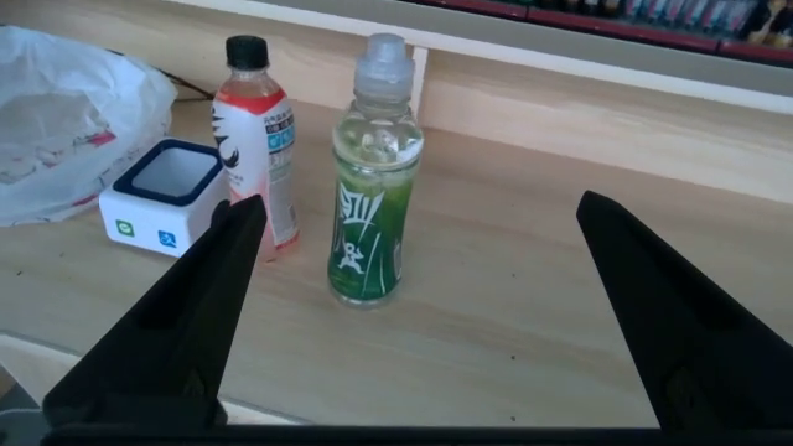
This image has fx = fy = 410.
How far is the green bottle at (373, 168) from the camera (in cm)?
29.6
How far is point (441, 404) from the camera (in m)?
0.325
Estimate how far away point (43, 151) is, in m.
0.521
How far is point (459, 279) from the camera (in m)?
0.427
